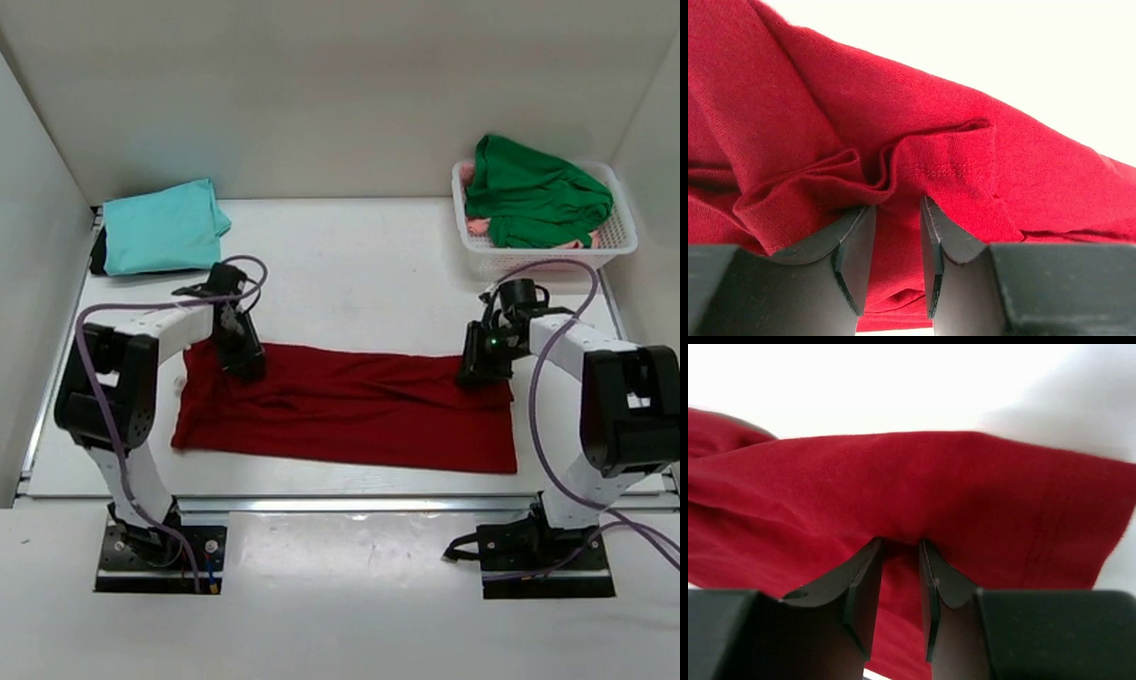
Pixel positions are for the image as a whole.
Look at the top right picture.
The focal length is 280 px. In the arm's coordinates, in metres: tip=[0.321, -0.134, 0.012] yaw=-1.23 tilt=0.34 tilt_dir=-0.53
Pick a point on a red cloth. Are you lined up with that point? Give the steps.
Red cloth: pixel (968, 126)
Spot straight below the gripper: (896, 201)
Gap right in the picture ≈ 0.038 m
Gap up in the picture ≈ 0.038 m
Picture right, in the arm's axes = (cos(yaw), sin(yaw)) = (cos(-1.23), sin(-1.23)) = (0.334, -0.942)
Picture up, in the arm's axes = (-sin(yaw), cos(yaw)) = (0.942, 0.334)
Move = gap right × picture right + gap up × picture up = 0.038 × (0.334, -0.942) + 0.038 × (0.942, 0.334) = (0.048, -0.023) m
Goal = tip + move = (0.321, -0.134) + (0.048, -0.023) = (0.369, -0.157) m
Distance to move = √(0.048² + (-0.023)²) = 0.053 m
Lined up (within 0.02 m)? 0.053 ≥ 0.02, so no
